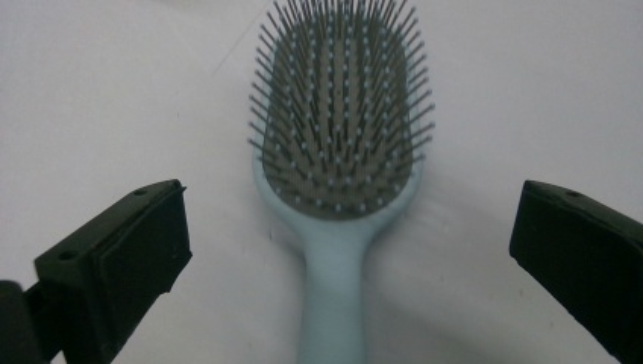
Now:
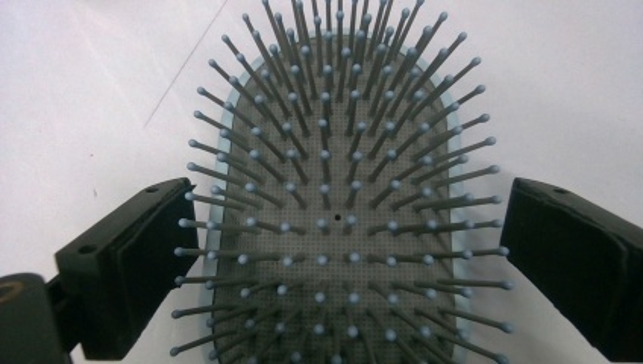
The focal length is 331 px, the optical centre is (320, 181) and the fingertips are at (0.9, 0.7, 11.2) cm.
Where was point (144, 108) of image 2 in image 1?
[212, 65]
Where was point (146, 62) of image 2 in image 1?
[214, 40]
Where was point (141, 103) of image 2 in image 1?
[210, 63]
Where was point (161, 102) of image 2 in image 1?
[223, 62]
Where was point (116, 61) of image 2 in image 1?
[194, 40]
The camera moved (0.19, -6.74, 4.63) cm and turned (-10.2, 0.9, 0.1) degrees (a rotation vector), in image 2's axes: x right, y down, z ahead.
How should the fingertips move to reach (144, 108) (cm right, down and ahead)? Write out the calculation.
In image 1: (212, 65)
Lens distortion: small
With the camera's turn undone = (212, 65) rotated by (10.2, -0.9, -0.1) degrees = (196, -7)
Disparity in y = -7 − 108 = -115 px
Pixels from centre = -7 − 181 = -188 px
Depth = (focal length × move down − pixels from centre × move ahead) ÷ disparity = (331 × (-6.74) − (-188) × 4.63) ÷ (-115) = (-2230.94 − (-870.44)) ÷ (-115) = -1360.5 ÷ (-115) = 11.8 cm
Right of the camera = (x − centre x) × depth ÷ focal length = (144 − 320) × 11.8 ÷ 331 = -6.3 cm
Down from the camera = (y − centre y) × depth ÷ focal length = (108 − 181) × 11.8 ÷ 331 = -2.6 cm
Offset = (right, down, depth) − fingertips = (-6.3, -2.6, 11.8) − (0.9, 0.7, 11.2) = (-7.2, -3.3, 0.6) cm
Between the fingers? no
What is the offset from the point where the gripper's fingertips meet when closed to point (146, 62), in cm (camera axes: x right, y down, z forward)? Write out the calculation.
In image 1: (214, 40)
Lens distortion: small
With the camera's turn undone = (214, 40) rotated by (10.2, -0.9, -0.1) degrees = (197, -37)
Disparity in y = -37 − 62 = -99 px
Pixels from centre = -37 − 181 = -218 px
Depth = (focal length × move down − pixels from centre × move ahead) ÷ disparity = (331 × (-6.74) − (-218) × 4.63) ÷ (-99) = (-2230.94 − (-1009.34)) ÷ (-99) = -1221.6 ÷ (-99) = 12.3 cm
Right of the camera ≈ -6.6 cm
Down from the camera ≈ -4.5 cm
Offset = (right, down, depth) − fingertips = (-6.6, -4.5, 12.3) − (0.9, 0.7, 11.2) = (-7.5, -5.2, 1.1) cm
Between the fingers? no
